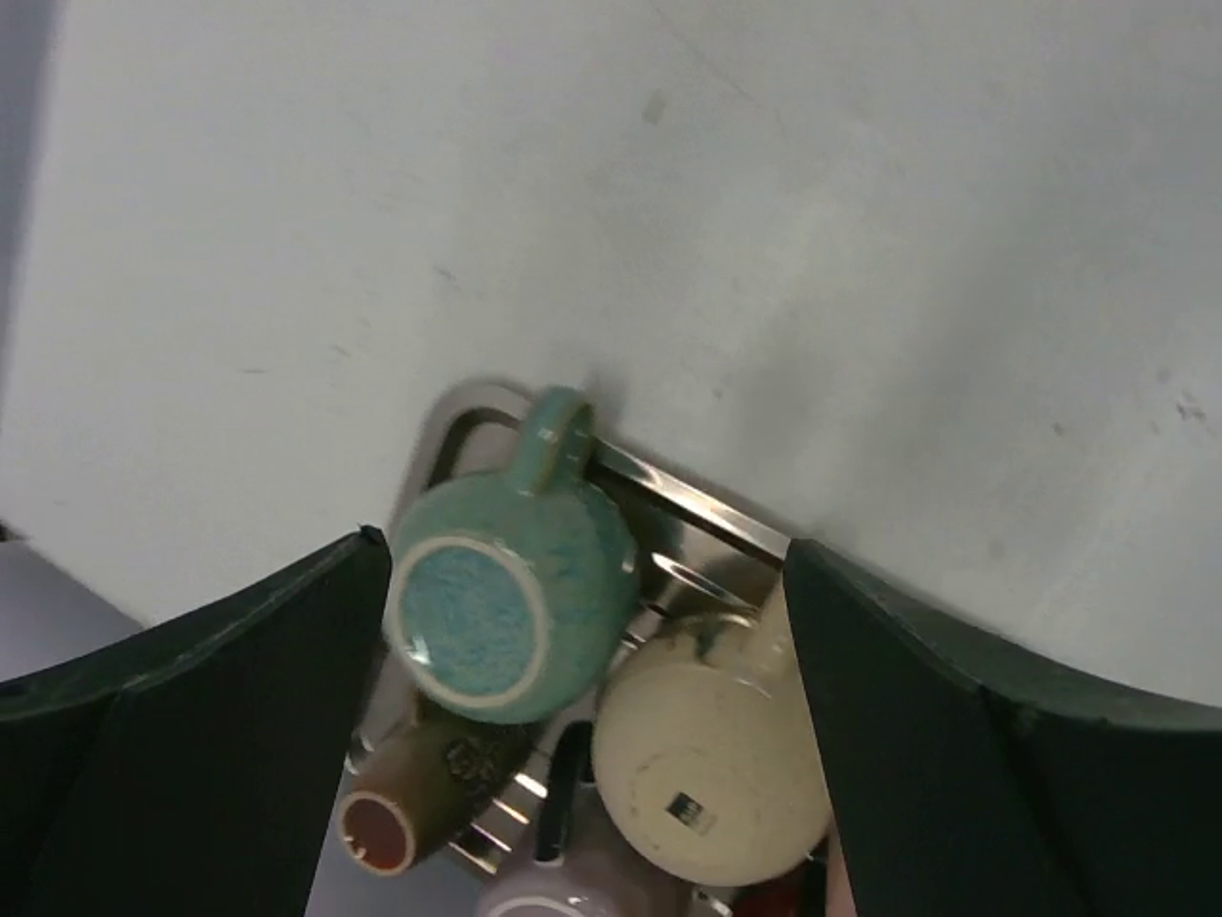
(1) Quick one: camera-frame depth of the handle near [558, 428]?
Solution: Around 32.6 cm.
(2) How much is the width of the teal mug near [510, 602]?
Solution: Around 11.3 cm.
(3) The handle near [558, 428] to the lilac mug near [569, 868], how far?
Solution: Around 18.5 cm.
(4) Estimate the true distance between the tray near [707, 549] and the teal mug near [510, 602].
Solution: Around 10.2 cm.
